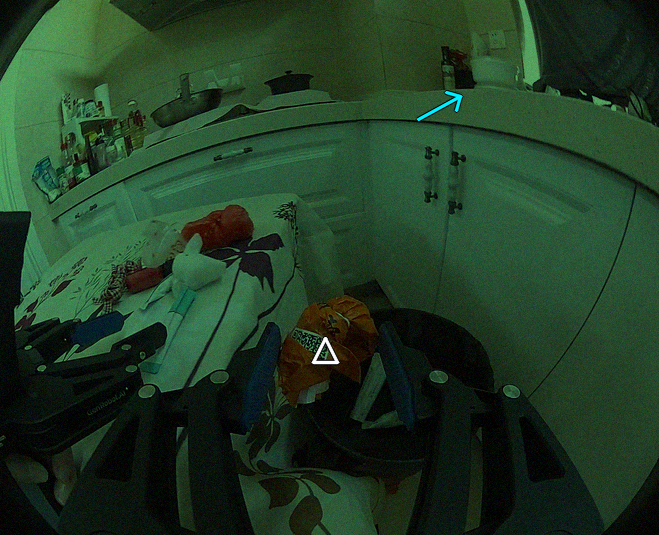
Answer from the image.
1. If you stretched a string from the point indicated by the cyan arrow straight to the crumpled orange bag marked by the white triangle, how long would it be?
It's about 40.3 cm.
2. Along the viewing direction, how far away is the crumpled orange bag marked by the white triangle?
Around 10.4 cm.
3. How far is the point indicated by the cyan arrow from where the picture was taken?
Close to 28.8 cm.
